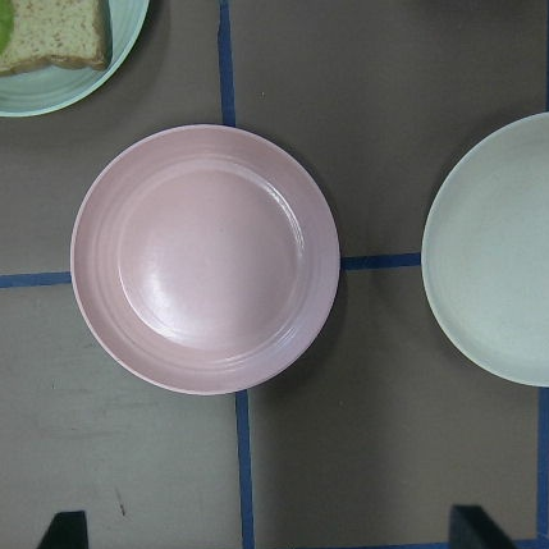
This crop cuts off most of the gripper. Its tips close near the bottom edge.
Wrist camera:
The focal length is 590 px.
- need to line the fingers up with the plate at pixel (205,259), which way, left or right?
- Left.
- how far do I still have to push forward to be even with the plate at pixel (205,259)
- 31.6 centimeters.
